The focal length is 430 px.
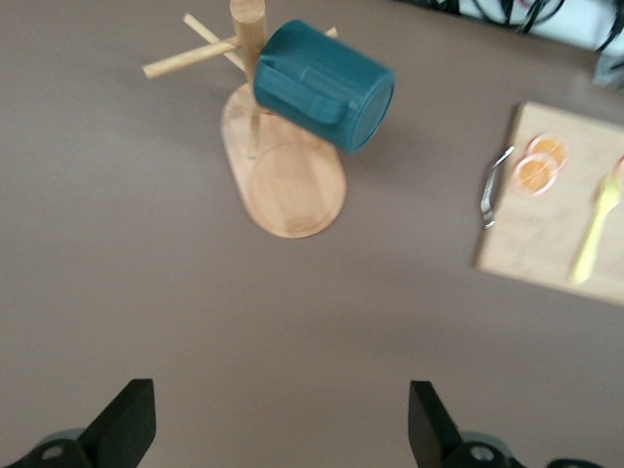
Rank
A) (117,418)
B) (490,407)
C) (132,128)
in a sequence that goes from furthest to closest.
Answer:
(490,407), (132,128), (117,418)

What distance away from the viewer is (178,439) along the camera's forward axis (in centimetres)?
60.1

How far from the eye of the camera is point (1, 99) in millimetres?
557

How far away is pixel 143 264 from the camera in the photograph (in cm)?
58.4

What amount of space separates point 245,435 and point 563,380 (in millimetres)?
480

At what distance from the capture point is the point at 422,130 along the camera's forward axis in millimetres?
606

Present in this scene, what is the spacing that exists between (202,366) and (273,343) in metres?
0.104

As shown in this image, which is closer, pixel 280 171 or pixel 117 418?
pixel 117 418

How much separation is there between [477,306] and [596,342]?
7.81 inches

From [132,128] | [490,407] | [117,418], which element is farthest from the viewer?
[490,407]

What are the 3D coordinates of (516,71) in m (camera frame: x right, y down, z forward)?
(0.288, -0.229, 0.612)

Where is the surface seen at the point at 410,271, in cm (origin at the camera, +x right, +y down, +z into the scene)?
(14.0, 5.3, 61.6)

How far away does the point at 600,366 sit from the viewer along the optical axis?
0.649m

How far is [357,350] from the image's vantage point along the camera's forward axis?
0.616 metres

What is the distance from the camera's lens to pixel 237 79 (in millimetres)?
581

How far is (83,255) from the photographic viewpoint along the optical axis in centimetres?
57.6

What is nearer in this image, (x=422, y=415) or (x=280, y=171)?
(x=422, y=415)

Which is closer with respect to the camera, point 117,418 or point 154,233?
point 117,418

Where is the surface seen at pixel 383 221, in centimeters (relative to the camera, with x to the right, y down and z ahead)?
(10.1, -1.8, 60.8)

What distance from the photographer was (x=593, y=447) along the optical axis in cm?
65.5

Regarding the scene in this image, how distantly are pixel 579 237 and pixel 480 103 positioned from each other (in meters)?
0.239

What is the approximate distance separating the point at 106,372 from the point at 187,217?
0.797 feet

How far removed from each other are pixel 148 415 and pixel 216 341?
0.467 meters
